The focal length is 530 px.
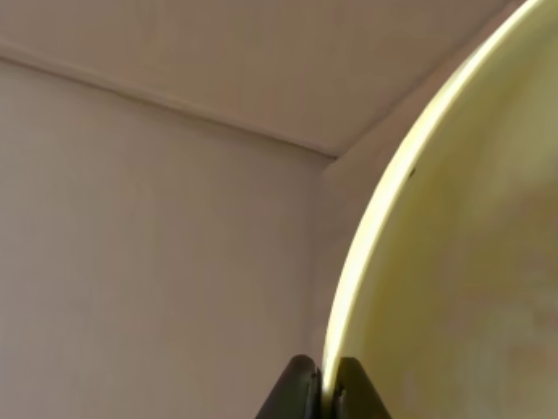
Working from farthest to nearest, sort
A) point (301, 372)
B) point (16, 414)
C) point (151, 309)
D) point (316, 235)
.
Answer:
point (316, 235), point (151, 309), point (16, 414), point (301, 372)

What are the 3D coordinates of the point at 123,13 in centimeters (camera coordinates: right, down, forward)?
(-19.1, -24.3, 66.1)

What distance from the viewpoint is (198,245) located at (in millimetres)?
833

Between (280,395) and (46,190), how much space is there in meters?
0.773

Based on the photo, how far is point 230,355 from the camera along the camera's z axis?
801mm

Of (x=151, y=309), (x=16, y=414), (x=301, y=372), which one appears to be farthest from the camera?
(x=151, y=309)

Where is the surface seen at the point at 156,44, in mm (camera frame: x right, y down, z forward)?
(-162, -220, 710)

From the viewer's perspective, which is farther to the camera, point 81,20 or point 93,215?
point 93,215

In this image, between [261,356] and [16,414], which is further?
[261,356]

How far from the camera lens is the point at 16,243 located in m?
0.739

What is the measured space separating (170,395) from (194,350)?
69mm

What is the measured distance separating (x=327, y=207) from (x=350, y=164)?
0.093 meters

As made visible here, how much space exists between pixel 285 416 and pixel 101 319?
730 millimetres

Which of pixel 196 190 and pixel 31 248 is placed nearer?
pixel 31 248

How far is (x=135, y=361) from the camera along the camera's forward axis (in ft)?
2.451

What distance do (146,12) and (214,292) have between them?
0.410m

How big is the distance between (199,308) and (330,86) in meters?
0.379

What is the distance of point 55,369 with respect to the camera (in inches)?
27.93

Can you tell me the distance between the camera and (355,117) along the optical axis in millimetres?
798

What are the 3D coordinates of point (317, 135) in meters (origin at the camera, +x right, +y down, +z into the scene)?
(0.066, -0.124, 0.868)

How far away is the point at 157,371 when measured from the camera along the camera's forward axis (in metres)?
0.753

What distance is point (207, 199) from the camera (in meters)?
0.861

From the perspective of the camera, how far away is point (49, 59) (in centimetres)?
77.9
